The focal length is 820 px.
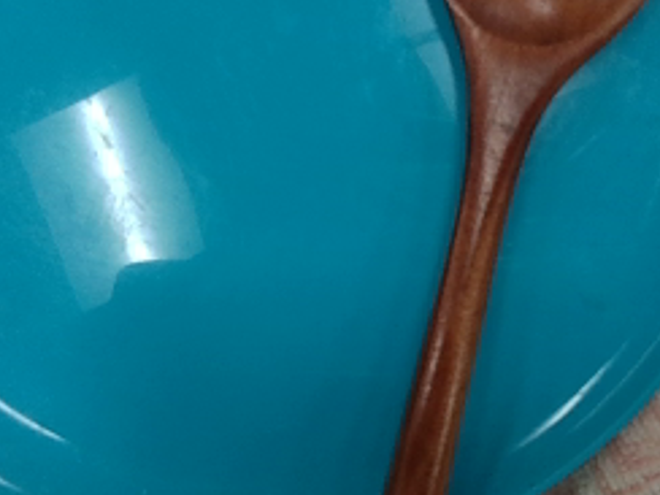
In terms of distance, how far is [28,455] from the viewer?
0.470ft

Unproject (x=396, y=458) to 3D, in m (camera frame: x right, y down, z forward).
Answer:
(0.010, 0.033, 0.131)

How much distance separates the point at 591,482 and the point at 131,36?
0.355 ft

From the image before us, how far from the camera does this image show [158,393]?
5.65 inches

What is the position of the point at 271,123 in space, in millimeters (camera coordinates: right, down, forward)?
(-10, -22, 143)

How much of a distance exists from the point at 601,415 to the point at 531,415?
0.011 m

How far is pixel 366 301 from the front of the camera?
141mm

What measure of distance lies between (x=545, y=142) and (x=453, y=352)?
0.040 metres

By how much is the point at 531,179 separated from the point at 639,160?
18mm

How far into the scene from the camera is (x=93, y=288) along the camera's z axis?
0.145 meters

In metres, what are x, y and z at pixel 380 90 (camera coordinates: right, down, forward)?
(0.009, -0.027, 0.141)

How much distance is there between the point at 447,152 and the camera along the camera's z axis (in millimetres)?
140

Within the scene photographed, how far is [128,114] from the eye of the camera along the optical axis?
0.475 ft

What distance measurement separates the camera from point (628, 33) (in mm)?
137

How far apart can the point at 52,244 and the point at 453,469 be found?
0.077 m

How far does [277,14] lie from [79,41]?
3.5 centimetres

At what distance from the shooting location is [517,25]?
129 mm

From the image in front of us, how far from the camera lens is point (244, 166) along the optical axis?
5.63 inches
